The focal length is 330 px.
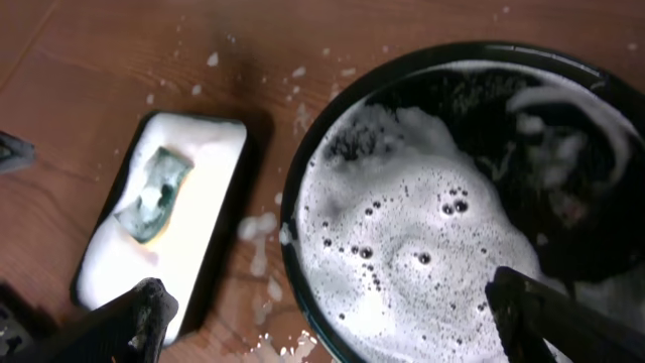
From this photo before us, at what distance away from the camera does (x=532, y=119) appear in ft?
1.042

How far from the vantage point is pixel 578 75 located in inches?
12.05

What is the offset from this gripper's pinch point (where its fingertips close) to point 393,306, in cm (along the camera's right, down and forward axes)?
(7.1, 8.5, 21.7)

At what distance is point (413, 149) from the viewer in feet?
1.152

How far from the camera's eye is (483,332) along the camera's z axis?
28.2 cm

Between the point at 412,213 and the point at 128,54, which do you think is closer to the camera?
the point at 412,213

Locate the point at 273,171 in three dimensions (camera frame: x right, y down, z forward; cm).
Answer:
(-5.7, -1.0, 40.7)

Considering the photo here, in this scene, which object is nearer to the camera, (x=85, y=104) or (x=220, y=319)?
(x=220, y=319)

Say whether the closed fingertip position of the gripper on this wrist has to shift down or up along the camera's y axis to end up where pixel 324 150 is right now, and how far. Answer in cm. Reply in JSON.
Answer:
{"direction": "up", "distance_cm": 7.0}

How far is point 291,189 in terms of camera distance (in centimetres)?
37.2

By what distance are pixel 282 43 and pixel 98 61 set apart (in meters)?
0.396

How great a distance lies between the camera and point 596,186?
285 mm

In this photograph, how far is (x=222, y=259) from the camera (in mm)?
391

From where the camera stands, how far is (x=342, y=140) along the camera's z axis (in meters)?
0.382

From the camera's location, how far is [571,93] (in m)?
0.312

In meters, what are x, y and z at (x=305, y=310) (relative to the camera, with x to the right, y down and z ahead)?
(-0.013, 0.130, 0.326)

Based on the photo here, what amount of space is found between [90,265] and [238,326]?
0.211 metres

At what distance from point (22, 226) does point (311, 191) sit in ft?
1.687

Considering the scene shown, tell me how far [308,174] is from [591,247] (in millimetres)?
272

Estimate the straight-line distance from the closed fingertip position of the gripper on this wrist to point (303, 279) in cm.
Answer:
25.8

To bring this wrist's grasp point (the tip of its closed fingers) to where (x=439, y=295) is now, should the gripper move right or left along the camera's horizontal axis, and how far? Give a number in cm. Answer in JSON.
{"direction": "right", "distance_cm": 11.2}

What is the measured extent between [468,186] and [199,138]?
0.326 metres

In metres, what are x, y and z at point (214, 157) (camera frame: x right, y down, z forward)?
(-0.130, -0.028, 0.403)

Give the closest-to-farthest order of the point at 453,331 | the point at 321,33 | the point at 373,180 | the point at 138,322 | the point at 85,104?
the point at 138,322 → the point at 453,331 → the point at 373,180 → the point at 321,33 → the point at 85,104

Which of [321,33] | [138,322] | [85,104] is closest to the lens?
[138,322]

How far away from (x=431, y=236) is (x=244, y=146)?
0.228m
